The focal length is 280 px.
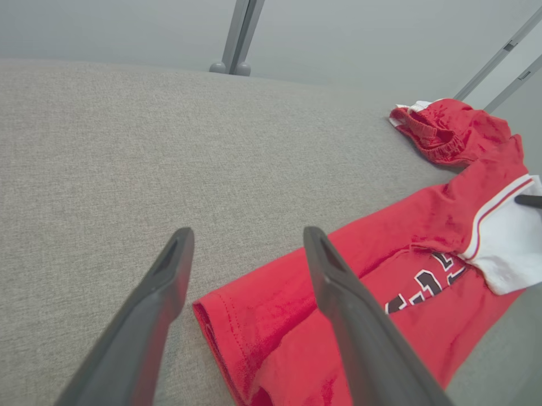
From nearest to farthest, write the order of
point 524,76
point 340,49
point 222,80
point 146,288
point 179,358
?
1. point 146,288
2. point 179,358
3. point 222,80
4. point 340,49
5. point 524,76

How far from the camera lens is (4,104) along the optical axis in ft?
0.748

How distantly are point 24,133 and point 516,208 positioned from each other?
20.56 inches

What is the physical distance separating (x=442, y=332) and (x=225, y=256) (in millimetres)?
195

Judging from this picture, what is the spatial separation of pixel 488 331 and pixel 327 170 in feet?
0.749

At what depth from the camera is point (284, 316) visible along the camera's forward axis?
0.199 meters

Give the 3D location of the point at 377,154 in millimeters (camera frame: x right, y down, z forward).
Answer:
(146, -67, 389)

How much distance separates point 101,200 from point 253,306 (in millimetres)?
138

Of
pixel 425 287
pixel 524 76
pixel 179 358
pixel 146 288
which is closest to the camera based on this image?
pixel 146 288

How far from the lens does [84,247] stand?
18.0cm

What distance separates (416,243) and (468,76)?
1162mm

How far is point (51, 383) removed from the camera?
5.41 inches

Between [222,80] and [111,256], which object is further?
[222,80]

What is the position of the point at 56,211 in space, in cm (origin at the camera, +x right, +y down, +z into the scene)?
(-15.2, 0.6, 18.7)

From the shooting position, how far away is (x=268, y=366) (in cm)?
16.7

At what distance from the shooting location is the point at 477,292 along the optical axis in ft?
0.942

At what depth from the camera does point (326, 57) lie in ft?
2.605

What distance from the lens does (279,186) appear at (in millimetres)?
279

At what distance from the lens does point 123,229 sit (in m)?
0.197

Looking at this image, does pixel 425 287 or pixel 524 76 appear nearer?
pixel 425 287

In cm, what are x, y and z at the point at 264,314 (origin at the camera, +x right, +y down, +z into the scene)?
(-0.4, 7.7, 19.5)

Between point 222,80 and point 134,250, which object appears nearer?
point 134,250

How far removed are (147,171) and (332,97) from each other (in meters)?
0.348
